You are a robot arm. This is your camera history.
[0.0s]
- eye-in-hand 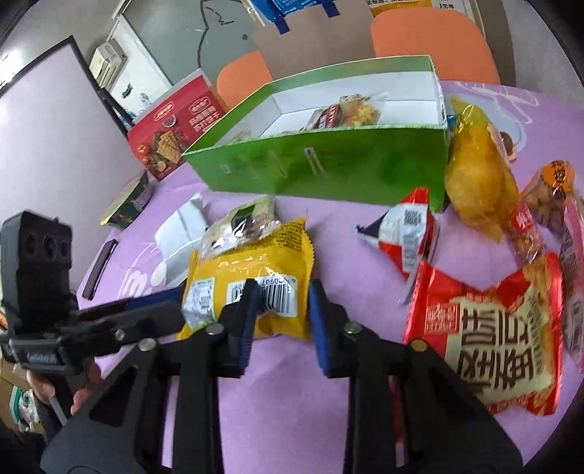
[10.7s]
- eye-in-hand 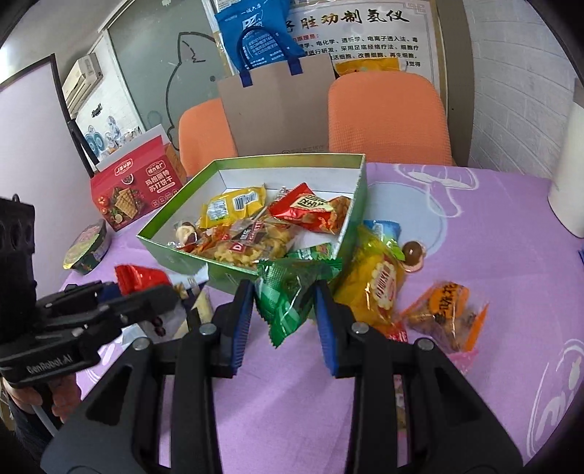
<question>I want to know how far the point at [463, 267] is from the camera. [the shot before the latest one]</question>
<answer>Seen from the camera, the point at [463, 267] lies at a depth of 10.2 cm.</answer>
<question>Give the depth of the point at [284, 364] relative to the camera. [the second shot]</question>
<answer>The distance between the lens and the point at [284, 364] is 17.8 cm.</answer>
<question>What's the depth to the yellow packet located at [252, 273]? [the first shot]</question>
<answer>Measured from the camera, the yellow packet located at [252, 273] is 13.1 cm away.</answer>
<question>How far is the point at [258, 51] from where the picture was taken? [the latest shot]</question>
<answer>The distance between the camera and the point at [258, 51] comes out to 66.2 cm.</answer>
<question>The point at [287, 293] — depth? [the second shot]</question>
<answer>The point at [287, 293] lies at roughly 10.0 cm from the camera.</answer>
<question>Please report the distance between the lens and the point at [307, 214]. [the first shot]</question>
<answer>The point at [307, 214] has a depth from the camera of 19.1 cm.</answer>
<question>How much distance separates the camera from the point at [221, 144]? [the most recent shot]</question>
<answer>Relative to the camera, the point at [221, 144] sits at a depth of 87.3 cm.</answer>
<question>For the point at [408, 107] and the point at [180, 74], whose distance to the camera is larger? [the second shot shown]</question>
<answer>Measured from the camera, the farther of the point at [408, 107] and the point at [180, 74] is the point at [180, 74].</answer>
